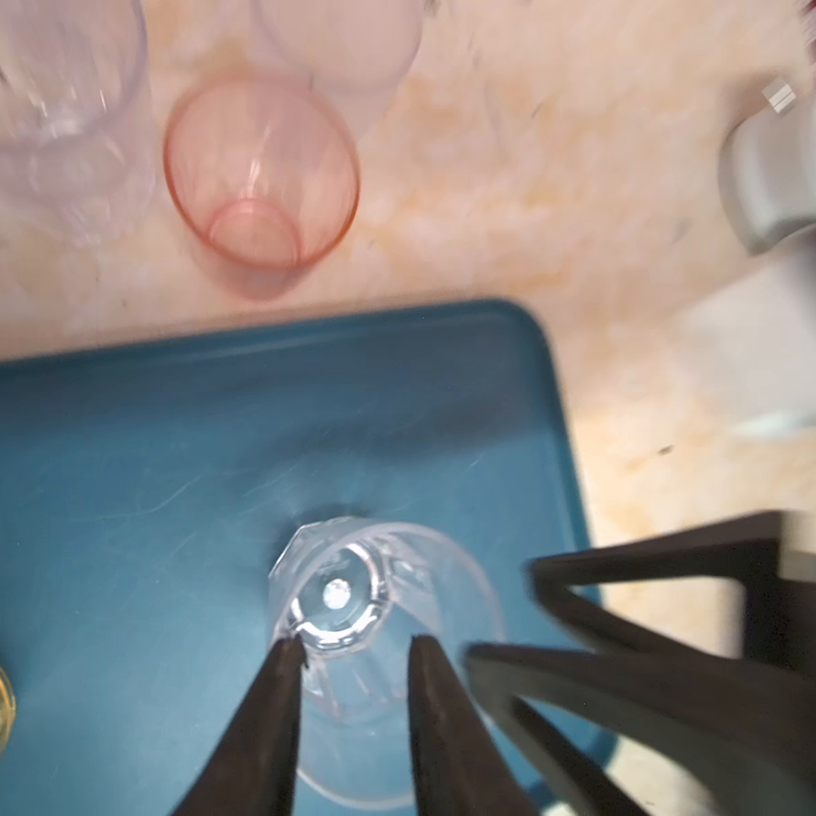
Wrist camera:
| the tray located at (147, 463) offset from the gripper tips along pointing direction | 0.124 meters |
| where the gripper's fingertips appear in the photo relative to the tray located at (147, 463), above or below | below |
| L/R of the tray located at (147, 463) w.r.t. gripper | left |
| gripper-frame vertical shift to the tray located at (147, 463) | down by 0.037 meters |
